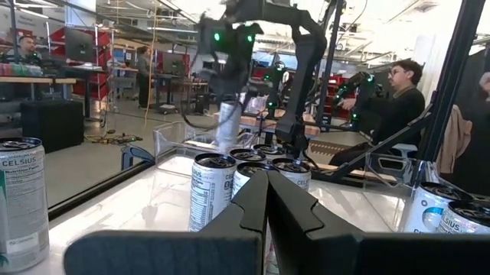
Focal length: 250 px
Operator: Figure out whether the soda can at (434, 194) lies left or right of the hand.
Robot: right
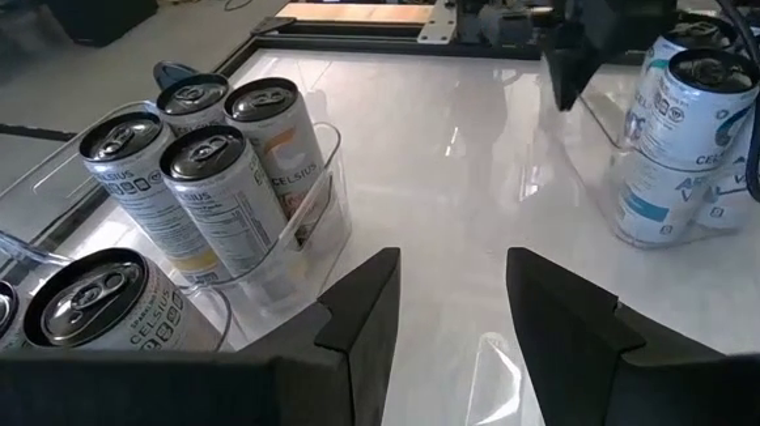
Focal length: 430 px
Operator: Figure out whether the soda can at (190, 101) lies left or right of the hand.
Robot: left
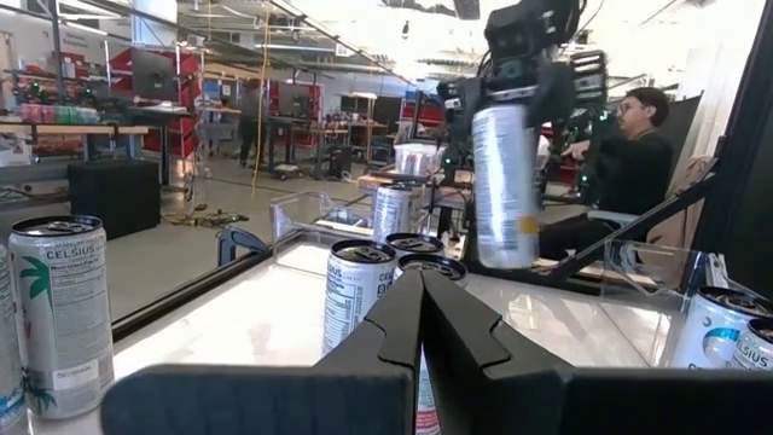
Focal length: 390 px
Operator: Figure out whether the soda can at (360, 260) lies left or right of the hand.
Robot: left
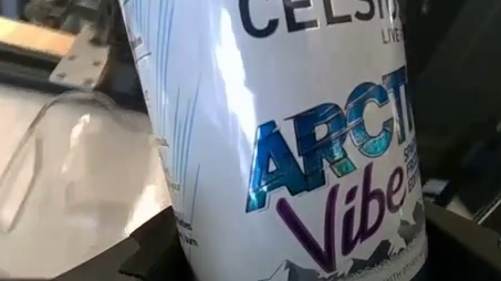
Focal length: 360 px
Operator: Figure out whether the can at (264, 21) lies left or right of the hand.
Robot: left
